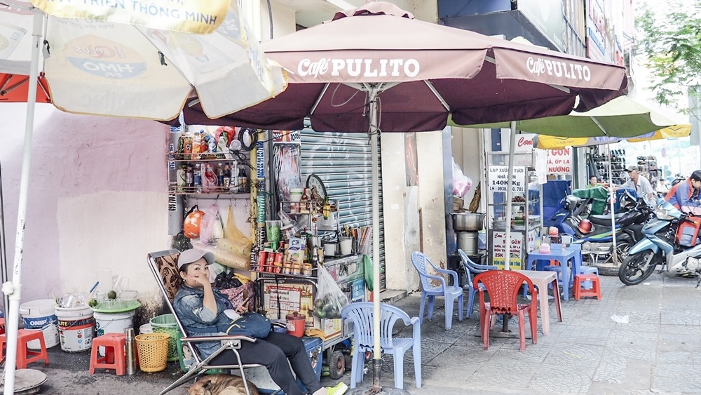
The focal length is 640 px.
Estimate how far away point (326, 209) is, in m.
5.96
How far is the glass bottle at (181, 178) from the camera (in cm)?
634.0
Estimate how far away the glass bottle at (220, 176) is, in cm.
617.6
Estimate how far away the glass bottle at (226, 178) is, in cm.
612.1
